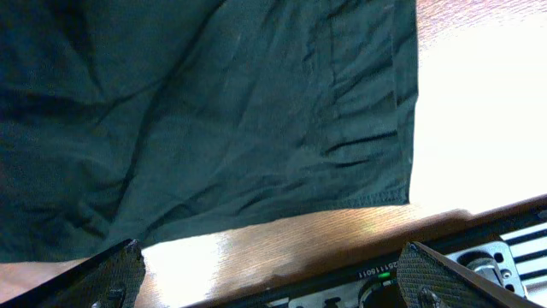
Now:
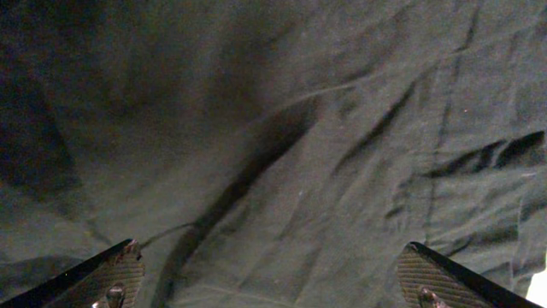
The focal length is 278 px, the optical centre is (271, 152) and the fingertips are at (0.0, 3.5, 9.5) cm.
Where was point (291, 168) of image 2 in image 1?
[231, 14]
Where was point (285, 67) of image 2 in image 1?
out of view
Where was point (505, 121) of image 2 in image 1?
out of view
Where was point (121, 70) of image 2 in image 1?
out of view
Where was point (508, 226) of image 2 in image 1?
[387, 57]
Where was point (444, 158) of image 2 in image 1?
[334, 2]
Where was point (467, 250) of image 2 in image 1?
[361, 81]
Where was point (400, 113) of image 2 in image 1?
out of view
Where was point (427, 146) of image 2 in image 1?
out of view
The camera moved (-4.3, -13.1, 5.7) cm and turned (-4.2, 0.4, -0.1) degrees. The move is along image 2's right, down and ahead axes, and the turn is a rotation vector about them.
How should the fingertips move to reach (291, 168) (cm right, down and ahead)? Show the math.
In image 1: (231, 14)
Lens distortion: small
Corrected for the turn = (231, 14) rotated by (4.2, -0.4, 0.1) degrees = (228, -13)
Disparity in y = -13 − 168 = -181 px
Pixels from centre = -13 − 152 = -165 px
Depth = (focal length × move down − pixels from centre × move ahead) / disparity = (278 × (-13.1) − (-165) × 5.7) / (-181) = (-3641.8 − (-940.5)) / (-181) = -2701.3 / (-181) = 14.9 cm
Right of the camera = (x − centre x) × depth / focal length = (291 − 271) × 14.9 / 278 = 1.1 cm
Down from the camera = (y − centre y) × depth / focal length = (168 − 152) × 14.9 / 278 = 0.9 cm
From the fingertips = (right, down, depth) − fingertips = (1.1, 0.9, 14.9) − (0.0, 3.5, 9.5) = (1.1, -2.6, 5.4) cm
Between the fingers? no
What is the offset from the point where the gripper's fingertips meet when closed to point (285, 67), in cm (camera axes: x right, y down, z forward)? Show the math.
In image 1: out of view, so can't triangulate
Depth by eye ≈ 13.6 cm
Right of the camera = (x − centre x) × depth / focal length = (285 − 271) × 13.6 / 278 = 0.7 cm
Down from the camera = (y − centre y) × depth / focal length = (67 − 152) × 13.6 / 278 = -4.2 cm
From the fingertips = (right, down, depth) − fingertips = (0.7, -4.2, 13.6) − (0.0, 3.5, 9.5) = (0.7, -7.7, 4.1) cm
Between the fingers? no
